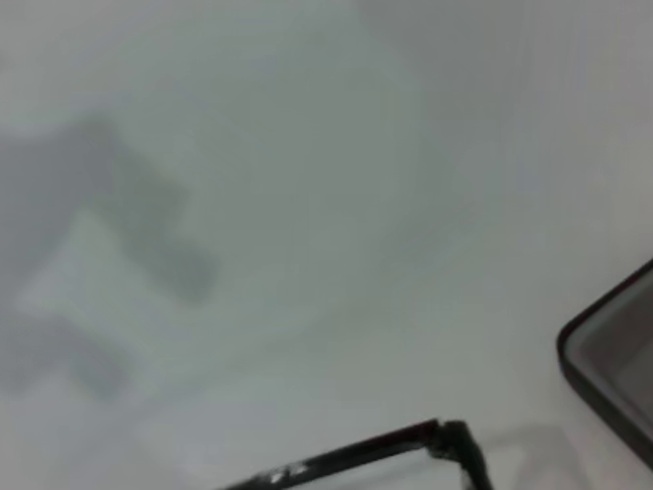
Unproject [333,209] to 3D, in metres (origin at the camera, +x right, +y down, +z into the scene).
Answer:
(0.002, -0.009, 0.253)

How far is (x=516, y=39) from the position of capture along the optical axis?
0.853 feet

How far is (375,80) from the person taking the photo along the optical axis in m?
0.265

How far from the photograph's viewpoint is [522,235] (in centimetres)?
24.0

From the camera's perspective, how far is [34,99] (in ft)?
0.940

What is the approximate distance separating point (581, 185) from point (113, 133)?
128 millimetres

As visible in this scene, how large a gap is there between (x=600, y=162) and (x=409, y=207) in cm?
4.7

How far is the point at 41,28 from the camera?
0.971ft

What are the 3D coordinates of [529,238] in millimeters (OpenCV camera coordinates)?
(49, -2, 239)

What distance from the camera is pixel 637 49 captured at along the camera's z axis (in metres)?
0.252

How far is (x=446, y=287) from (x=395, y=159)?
0.038 meters

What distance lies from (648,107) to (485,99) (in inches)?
1.55

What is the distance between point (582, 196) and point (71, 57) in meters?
0.152

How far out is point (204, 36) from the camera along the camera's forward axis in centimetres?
28.2

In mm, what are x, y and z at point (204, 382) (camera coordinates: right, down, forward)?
(-31, 34, 243)

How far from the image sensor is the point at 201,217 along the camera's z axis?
0.261 m

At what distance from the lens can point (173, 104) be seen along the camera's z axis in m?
0.275

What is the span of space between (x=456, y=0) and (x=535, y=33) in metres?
0.024
